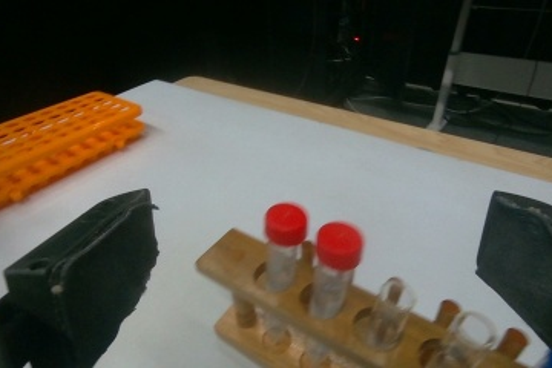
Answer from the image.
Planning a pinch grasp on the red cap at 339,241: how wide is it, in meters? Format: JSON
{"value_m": 0.018}
